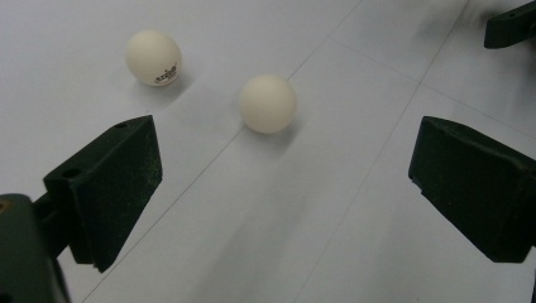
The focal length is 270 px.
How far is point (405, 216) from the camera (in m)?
0.174
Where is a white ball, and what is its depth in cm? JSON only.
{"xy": [153, 51], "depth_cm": 19.0}
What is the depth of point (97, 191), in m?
0.062
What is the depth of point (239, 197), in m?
0.175
